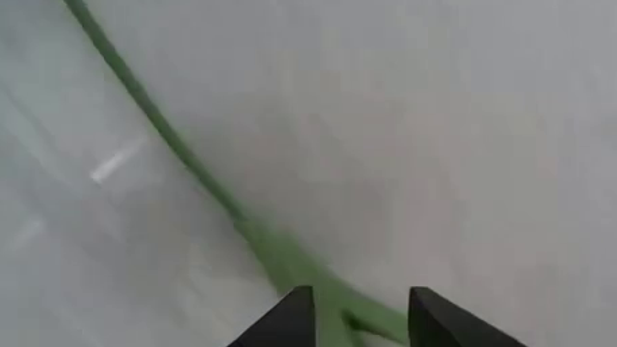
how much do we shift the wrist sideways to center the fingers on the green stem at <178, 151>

left by 2.4 inches

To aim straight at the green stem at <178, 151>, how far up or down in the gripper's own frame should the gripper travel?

up by 1.1 inches

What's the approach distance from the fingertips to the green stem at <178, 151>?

about 2.1 inches

